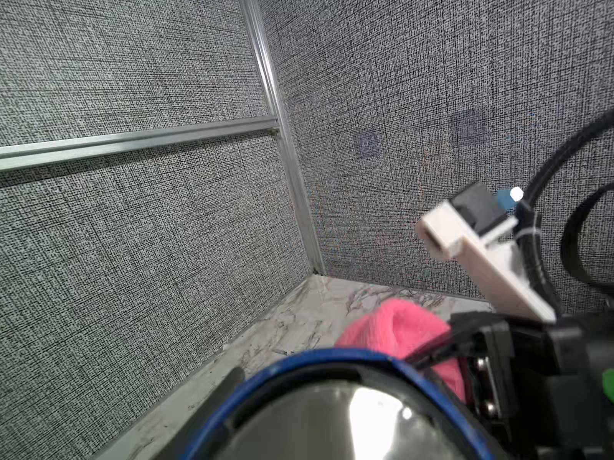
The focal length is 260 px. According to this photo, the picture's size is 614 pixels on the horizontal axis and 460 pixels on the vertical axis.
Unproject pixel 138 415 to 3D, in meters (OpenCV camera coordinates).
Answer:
(-0.340, 0.355, 0.546)

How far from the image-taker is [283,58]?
2.345 ft

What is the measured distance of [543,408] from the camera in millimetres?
101

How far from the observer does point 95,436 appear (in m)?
0.50

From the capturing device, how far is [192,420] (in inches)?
2.82

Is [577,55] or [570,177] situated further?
[570,177]

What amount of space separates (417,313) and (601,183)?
20.32 inches

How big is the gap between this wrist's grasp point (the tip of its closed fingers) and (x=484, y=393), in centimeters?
9.5

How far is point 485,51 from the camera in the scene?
43.8 cm

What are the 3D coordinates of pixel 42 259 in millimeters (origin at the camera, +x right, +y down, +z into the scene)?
(-435, 46, 462)

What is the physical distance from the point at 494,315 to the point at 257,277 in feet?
2.20

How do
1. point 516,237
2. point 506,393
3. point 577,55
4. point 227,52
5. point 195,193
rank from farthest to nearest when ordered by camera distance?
point 227,52 > point 195,193 > point 577,55 > point 516,237 > point 506,393

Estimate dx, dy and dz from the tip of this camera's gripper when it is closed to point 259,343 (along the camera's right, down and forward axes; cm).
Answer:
(-11.4, 19.6, 51.0)

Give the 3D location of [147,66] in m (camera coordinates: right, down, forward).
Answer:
(-0.324, -0.315, 0.563)

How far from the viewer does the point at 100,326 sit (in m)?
0.52

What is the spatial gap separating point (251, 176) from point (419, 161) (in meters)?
0.45

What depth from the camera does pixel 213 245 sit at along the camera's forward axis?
669 millimetres

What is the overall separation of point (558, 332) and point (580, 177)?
50.1cm

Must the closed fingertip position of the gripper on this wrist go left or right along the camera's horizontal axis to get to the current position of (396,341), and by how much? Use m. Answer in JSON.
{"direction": "right", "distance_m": 0.044}

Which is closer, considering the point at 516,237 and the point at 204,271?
the point at 516,237

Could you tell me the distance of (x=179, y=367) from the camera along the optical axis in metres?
0.61

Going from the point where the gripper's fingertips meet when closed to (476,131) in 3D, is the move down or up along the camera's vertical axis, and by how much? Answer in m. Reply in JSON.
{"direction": "up", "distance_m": 0.235}

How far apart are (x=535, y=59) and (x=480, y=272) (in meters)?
0.47

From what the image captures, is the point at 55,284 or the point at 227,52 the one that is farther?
the point at 227,52

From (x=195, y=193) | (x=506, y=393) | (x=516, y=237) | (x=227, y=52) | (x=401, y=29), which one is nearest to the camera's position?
(x=506, y=393)

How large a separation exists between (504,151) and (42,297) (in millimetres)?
853

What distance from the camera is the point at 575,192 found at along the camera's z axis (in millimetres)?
422
